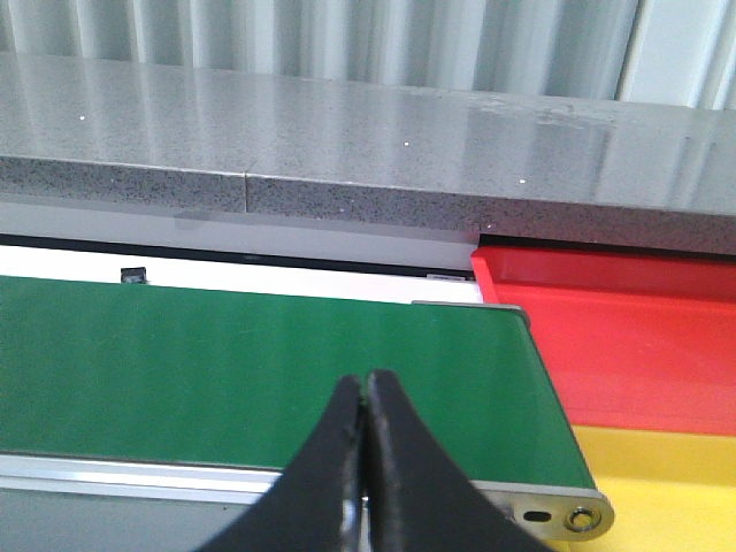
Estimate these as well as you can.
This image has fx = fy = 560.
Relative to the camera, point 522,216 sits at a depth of 20.2 inches.
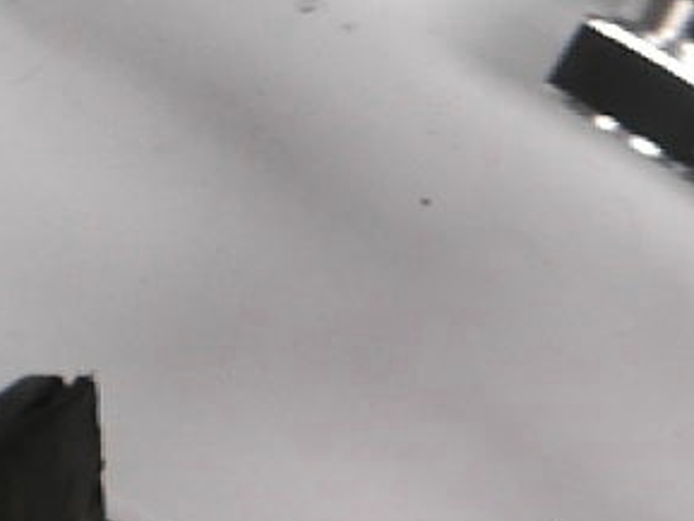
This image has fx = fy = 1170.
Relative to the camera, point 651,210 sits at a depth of 8.9 inches.
